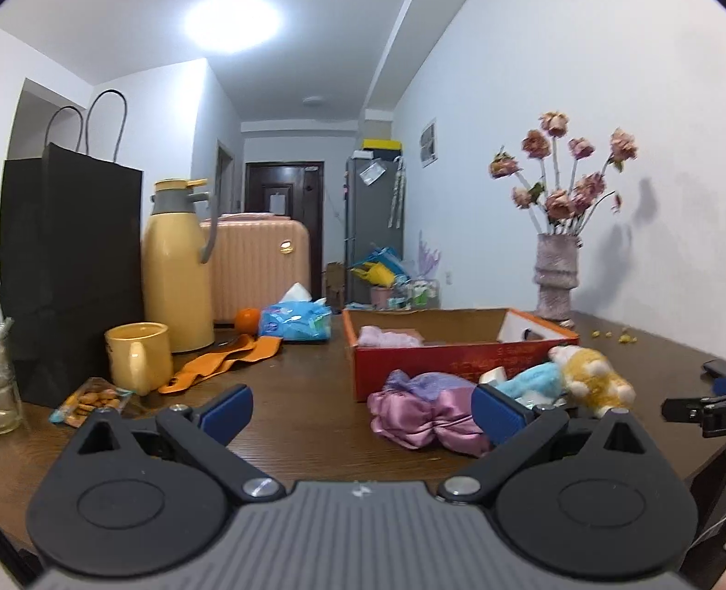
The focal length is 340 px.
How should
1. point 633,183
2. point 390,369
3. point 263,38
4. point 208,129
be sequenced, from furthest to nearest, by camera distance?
point 208,129
point 263,38
point 633,183
point 390,369

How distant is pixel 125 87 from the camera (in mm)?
2292

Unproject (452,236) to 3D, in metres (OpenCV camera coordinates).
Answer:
(0.583, -0.382, 2.168)

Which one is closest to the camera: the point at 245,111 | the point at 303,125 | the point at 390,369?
the point at 390,369

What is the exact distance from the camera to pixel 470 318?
63.4 cm

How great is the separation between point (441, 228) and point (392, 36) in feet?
5.427

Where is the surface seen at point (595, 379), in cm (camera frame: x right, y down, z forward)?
(25.0, 8.9, 30.0)

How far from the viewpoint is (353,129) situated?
4576mm

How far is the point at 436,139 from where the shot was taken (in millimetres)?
2341

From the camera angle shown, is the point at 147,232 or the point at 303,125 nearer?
the point at 147,232

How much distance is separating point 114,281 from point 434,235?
2.304 m

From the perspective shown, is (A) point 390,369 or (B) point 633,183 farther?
(B) point 633,183

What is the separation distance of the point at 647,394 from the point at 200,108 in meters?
3.451

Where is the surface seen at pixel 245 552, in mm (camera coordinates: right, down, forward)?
(-18, 40, 40)

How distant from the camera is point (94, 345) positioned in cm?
35.6

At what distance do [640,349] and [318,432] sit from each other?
682 millimetres

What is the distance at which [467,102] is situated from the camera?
5.817 feet

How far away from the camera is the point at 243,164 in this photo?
4605mm

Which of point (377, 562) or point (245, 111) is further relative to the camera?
point (245, 111)

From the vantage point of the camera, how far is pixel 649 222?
68.0 centimetres

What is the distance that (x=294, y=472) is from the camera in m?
0.261

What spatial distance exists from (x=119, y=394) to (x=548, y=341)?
54.6 cm

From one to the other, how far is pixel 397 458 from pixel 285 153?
16.743 ft
